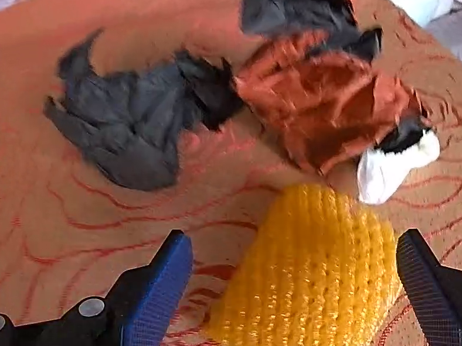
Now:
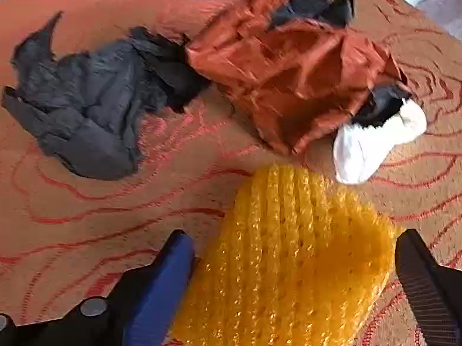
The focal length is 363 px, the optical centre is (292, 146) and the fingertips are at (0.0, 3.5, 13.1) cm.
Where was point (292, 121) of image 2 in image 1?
[320, 144]
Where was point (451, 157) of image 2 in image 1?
[460, 181]
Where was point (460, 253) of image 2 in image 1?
out of view
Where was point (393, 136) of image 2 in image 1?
[409, 161]
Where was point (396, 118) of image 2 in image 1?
[414, 146]
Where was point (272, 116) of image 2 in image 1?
[301, 138]
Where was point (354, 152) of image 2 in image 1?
[375, 175]
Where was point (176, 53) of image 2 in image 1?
[216, 76]
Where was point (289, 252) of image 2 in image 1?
[317, 263]
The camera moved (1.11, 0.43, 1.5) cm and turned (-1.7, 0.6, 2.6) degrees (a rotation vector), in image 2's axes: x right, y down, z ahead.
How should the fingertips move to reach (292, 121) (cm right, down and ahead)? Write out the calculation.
In image 1: (320, 144)
Lens distortion: small
Corrected for the turn = (320, 144) rotated by (1.7, -0.6, -2.6) degrees = (316, 132)
Parallax in x = 316 - 292 = 24 px
Pixels from centre = 316 - 292 = 24 px
Depth = (focal length · move right - pixels from centre · move ahead) / parallax = (363 · 1.11 - 24 · 1.5) / 24 = (402.93 - 36) / 24 = 366.93 / 24 = 15.3 cm
Right of the camera = (x - centre x) · depth / focal length = (292 - 292) · 15.3 / 363 = 0.0 cm
Down from the camera = (y - centre y) · depth / focal length = (121 - 146) · 15.3 / 363 = -1.1 cm
From the fingertips = (right, down, depth) - fingertips = (0.0, -1.1, 15.3) - (0.0, 3.5, 13.1) = (0.0, -4.6, 2.2) cm
Between the fingers? no
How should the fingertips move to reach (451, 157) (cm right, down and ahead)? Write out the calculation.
In image 1: (460, 181)
Lens distortion: too large to triangulate
Estimated depth ≈ 17.7 cm
Right of the camera ≈ 8.3 cm
Down from the camera ≈ 0.6 cm
From the fingertips = (right, down, depth) - fingertips = (8.3, 0.6, 17.7) - (0.0, 3.5, 13.1) = (8.3, -2.9, 4.6) cm
Between the fingers? no
